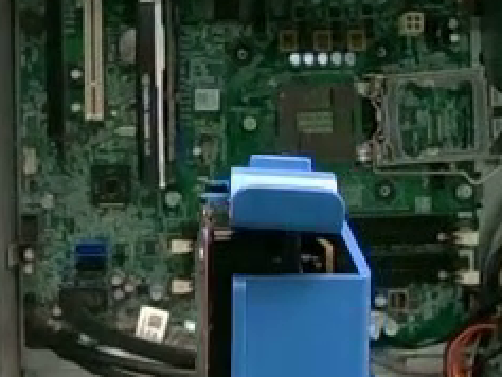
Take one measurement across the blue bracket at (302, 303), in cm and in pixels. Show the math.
True size ≈ 1.9 cm
Opposite edges: (234, 304), (370, 303)
Size in the image = sqrt((370 - 234)^2 + (304 - 303)^2) = 136 px
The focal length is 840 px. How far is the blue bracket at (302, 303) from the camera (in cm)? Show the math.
Distance from the camera = focal length * true size / size in the image = 840 * 1.9 / 136 = 11.7 cm
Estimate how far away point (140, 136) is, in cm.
37.9
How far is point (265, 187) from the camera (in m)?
0.117
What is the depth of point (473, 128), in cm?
44.7
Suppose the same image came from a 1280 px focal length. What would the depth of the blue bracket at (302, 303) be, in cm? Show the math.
Distance from the camera = focal length * true size / size in the image = 1280 * 1.9 / 136 = 17.9 cm
